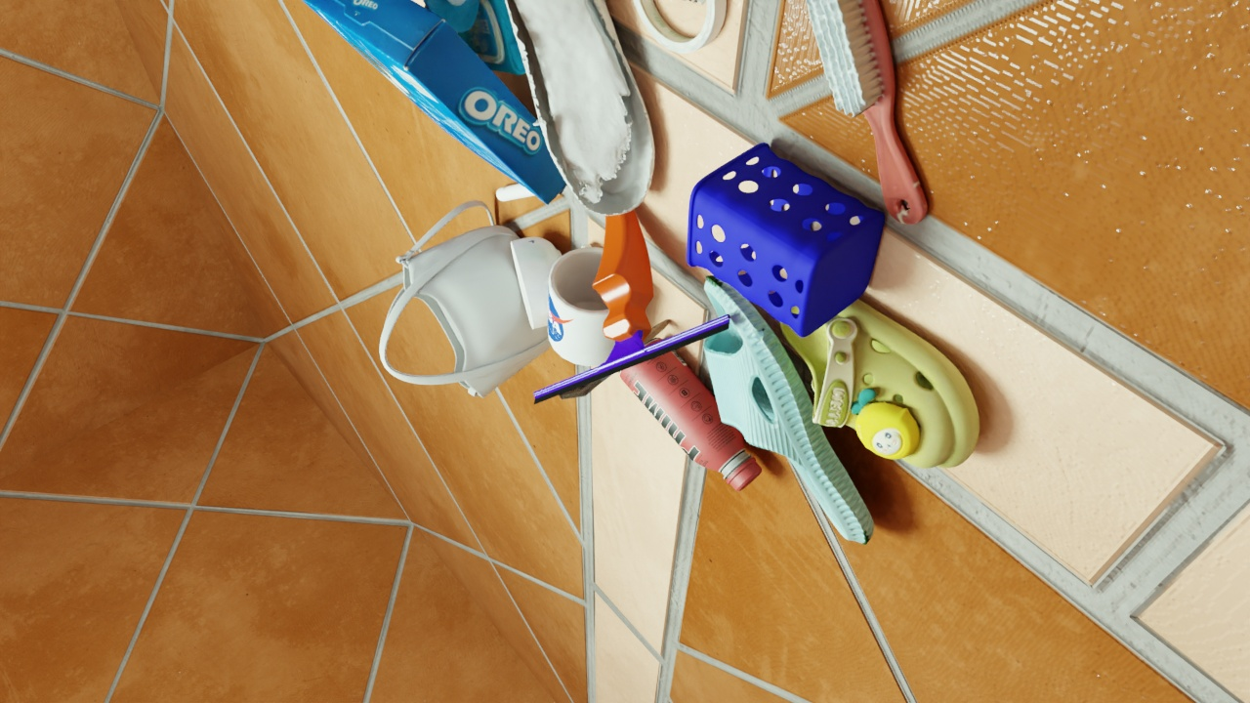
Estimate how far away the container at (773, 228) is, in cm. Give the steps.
Endpoints: (695, 185), (867, 288)
Actual size ≈ 14.7 cm
Size in the image = √((867 − 695)² + (288 − 185)²) = 200 px
Focal length ≈ 900 px
Depth = focal length × actual size ÷ size in the image = 900 × 14.7 ÷ 200 = 66.2 cm
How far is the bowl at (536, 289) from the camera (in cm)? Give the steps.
Endpoints: (526, 237), (546, 327)
Actual size ≈ 10.6 cm
Size in the image = √((546 − 526)² + (327 − 237)²) = 92 px
Depth = focal length × actual size ÷ size in the image = 900 × 10.6 ÷ 92 = 103.7 cm
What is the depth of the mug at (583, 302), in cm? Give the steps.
Endpoints: (572, 250), (588, 369)
Actual size ≈ 12.8 cm
Size in the image = √((588 − 572)² + (369 − 250)²) = 120 px
Depth = focal length × actual size ÷ size in the image = 900 × 12.8 ÷ 120 = 96.0 cm
